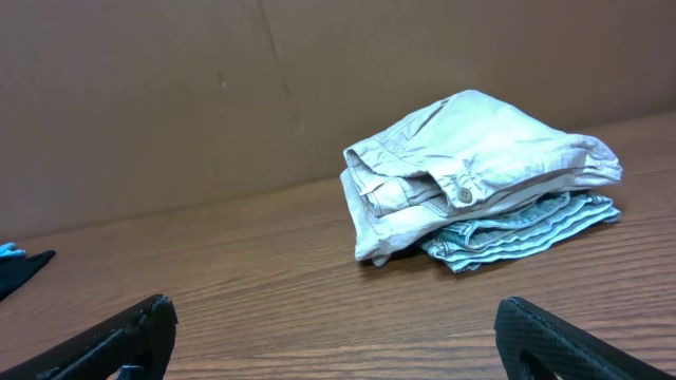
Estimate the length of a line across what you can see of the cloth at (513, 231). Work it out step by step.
Physical span: about 19.6 cm
Edge pixels: (433, 256), (612, 202)
Span in the image = sqrt((612 - 433)^2 + (256 - 202)^2) = 187 px
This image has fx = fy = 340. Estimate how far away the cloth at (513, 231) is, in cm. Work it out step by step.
Distance = focal length * physical span / span in the image = 340 * 19.6 / 187 = 35.6 cm
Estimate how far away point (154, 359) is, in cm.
8.5
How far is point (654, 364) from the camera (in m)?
0.228
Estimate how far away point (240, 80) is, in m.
0.557
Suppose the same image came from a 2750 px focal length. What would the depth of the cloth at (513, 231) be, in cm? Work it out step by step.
Distance = focal length * physical span / span in the image = 2750 * 19.6 / 187 = 288.2 cm
